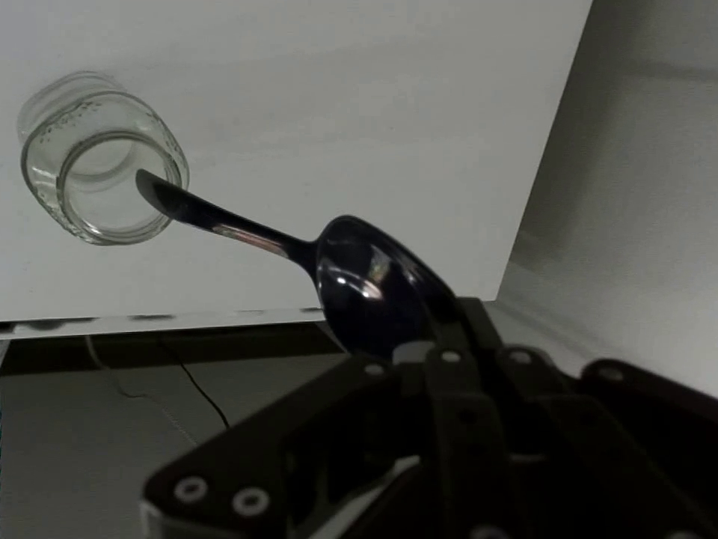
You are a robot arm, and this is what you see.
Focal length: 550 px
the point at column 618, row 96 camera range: 72.8 centimetres
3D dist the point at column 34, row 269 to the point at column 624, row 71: 71.6 centimetres
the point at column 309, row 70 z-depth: 48.7 centimetres
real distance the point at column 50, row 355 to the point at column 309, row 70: 90.4 centimetres
